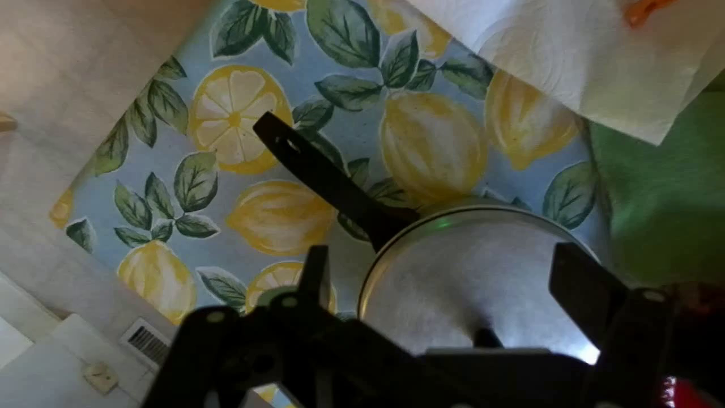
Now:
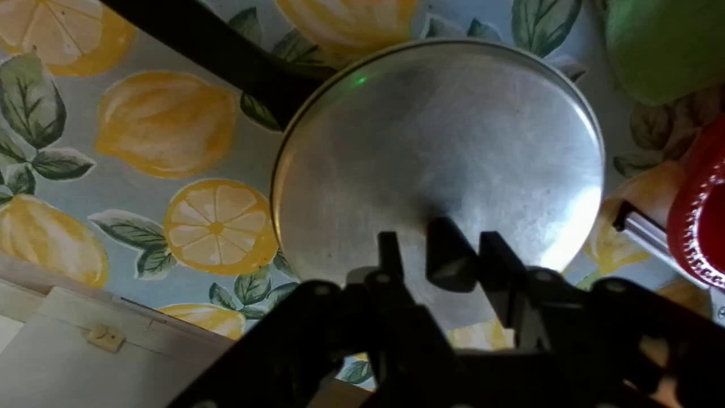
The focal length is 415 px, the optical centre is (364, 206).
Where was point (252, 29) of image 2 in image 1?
[362, 171]
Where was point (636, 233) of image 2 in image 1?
hidden
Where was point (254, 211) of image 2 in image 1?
hidden
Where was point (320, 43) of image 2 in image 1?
[406, 188]
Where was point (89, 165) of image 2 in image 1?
[215, 231]
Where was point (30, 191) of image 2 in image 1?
[164, 240]
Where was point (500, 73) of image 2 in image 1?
[529, 245]
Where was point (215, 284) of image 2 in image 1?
hidden
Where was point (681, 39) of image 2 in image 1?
[665, 243]
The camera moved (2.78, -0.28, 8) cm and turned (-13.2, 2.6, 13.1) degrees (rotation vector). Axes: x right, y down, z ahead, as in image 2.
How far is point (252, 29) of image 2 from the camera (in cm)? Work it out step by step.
Same point in image 1: (362, 171)
Lens distortion: small
Corrected for the turn = (362, 171) rotated by (13.2, -2.6, -13.1) degrees = (323, 75)
Shift in x = 323 - 252 = 71 px
Pixels from centre = 323 - 364 = -41 px
Depth = (focal length * move right - pixels from centre * move ahead) / shift = (415 * 2.78 - (-41) * 8) / 71 = (1153.7 - (-328)) / 71 = 1481.7 / 71 = 20.9 cm
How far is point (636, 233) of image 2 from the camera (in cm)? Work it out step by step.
Same point in image 1: hidden, so can't triangulate
Estimated depth ~ 27.9 cm
